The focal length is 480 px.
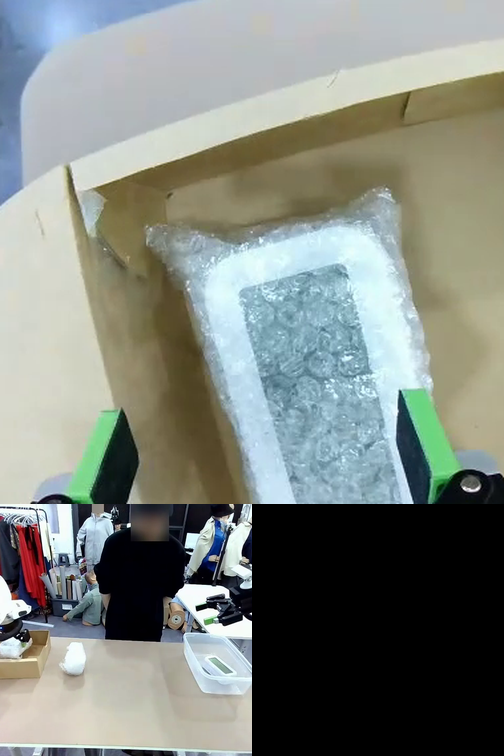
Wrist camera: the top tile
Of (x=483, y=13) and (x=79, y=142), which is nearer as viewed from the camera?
(x=483, y=13)

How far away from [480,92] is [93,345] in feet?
0.541

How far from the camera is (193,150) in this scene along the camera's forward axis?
150mm

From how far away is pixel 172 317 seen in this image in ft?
0.693

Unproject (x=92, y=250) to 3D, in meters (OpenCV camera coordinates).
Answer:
(-0.057, -0.001, 0.167)

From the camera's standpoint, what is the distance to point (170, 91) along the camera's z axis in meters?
0.246

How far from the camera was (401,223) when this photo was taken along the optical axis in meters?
0.217

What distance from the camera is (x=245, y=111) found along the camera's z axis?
5.72 inches

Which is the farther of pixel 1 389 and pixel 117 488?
pixel 1 389

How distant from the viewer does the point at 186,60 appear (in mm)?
244

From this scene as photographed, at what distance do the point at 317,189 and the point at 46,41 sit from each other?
56.06 inches

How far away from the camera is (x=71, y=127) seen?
0.849 feet

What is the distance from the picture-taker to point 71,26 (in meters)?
1.295

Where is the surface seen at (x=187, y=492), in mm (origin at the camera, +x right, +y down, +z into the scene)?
(-27, 100, 182)

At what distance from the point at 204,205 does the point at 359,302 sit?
0.102 m

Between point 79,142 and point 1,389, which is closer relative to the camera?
point 1,389

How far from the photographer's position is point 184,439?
0.193 m

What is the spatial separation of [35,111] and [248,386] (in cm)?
20.9

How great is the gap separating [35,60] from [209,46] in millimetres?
1350

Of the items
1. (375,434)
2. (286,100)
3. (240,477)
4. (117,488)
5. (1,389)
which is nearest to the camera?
(117,488)

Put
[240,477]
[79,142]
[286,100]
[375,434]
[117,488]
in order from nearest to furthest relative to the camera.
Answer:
[117,488], [286,100], [375,434], [240,477], [79,142]

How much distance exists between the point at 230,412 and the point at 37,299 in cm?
8.6

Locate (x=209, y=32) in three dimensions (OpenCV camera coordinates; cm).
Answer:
(-2.3, -11.8, 24.2)
